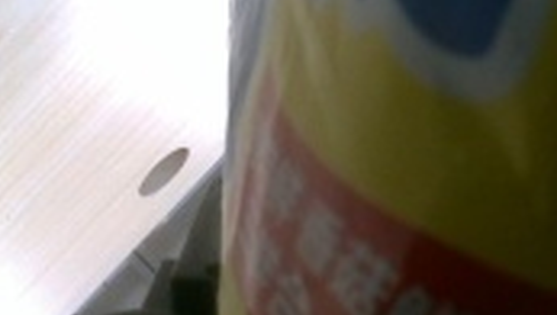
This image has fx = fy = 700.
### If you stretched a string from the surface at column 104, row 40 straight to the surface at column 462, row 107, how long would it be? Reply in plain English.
The surface at column 104, row 40 and the surface at column 462, row 107 are 29.1 cm apart.

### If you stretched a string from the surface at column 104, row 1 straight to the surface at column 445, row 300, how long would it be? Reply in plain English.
The surface at column 104, row 1 and the surface at column 445, row 300 are 28.1 cm apart.

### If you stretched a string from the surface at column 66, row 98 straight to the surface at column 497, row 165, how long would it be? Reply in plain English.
The surface at column 66, row 98 and the surface at column 497, row 165 are 30.8 cm apart.

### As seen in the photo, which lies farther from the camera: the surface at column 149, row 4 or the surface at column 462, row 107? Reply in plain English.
Measured from the camera, the farther of the surface at column 149, row 4 and the surface at column 462, row 107 is the surface at column 149, row 4.

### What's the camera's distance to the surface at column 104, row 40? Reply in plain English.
Measured from the camera, the surface at column 104, row 40 is 32.4 cm away.

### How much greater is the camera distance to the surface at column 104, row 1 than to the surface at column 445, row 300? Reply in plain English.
The extra depth of the surface at column 104, row 1 over the surface at column 445, row 300 is 25.5 cm.

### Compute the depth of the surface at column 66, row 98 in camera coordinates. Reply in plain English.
Seen from the camera, the surface at column 66, row 98 lies at a depth of 33.6 cm.

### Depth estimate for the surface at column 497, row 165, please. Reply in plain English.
Along the camera's viewing axis, the surface at column 497, row 165 is 5.2 cm out.

